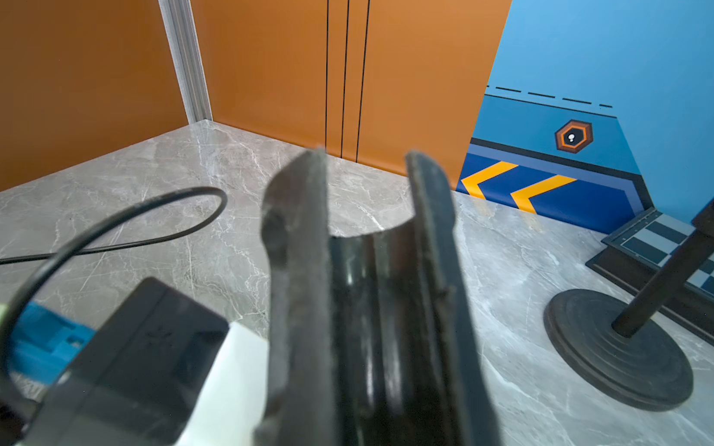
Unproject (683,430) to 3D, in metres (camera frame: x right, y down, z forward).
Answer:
(0.258, 0.153, 0.237)

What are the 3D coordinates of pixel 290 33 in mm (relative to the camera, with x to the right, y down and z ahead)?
(-122, -323, 528)

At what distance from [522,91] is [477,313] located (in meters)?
0.315

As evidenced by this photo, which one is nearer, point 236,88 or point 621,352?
point 621,352

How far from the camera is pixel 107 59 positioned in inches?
20.14

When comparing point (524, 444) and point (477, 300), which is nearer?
point (524, 444)

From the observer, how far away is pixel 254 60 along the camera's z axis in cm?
58.5

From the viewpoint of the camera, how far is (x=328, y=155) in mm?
583

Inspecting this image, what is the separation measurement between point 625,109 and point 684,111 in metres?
0.059

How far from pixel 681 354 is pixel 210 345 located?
1.282ft

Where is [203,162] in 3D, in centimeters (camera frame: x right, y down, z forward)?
(-27.3, -10.0, 51.2)

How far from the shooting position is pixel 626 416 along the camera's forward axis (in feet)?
0.791

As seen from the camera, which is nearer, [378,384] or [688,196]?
[378,384]

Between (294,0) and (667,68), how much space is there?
535 millimetres

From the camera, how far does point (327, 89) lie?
1.812ft

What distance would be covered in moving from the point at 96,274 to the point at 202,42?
51.7 centimetres

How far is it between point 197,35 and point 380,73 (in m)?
0.419

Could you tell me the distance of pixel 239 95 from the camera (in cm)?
64.5

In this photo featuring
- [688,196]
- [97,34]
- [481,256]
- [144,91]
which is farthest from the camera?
[144,91]

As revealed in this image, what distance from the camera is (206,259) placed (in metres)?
0.336

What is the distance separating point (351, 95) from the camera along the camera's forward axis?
539mm

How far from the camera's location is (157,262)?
1.068 ft

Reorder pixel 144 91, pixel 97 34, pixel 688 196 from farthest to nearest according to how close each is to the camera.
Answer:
pixel 144 91 > pixel 97 34 > pixel 688 196
